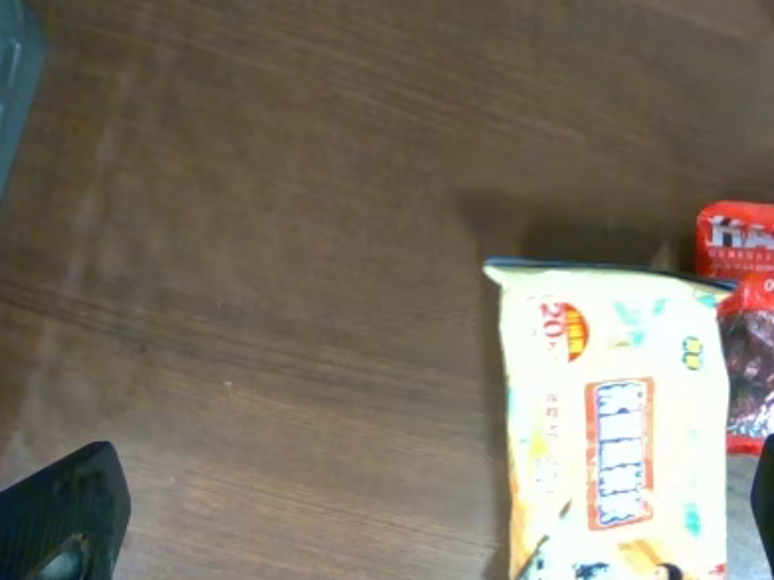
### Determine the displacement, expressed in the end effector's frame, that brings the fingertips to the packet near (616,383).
93 mm to the right, then 145 mm down, then 208 mm forward

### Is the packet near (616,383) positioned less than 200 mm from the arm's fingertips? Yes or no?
no

